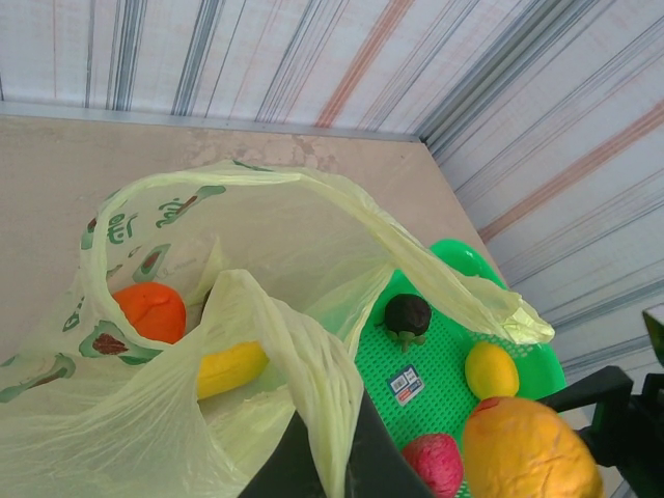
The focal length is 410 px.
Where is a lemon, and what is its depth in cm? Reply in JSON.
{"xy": [492, 376], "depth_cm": 53.8}
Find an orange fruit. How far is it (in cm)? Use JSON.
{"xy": [522, 451], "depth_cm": 20.7}
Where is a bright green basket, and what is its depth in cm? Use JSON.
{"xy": [446, 402], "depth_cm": 54.4}
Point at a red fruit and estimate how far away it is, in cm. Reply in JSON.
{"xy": [434, 457], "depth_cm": 42.0}
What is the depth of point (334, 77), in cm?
66.9
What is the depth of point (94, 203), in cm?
44.6
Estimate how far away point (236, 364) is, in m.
0.35
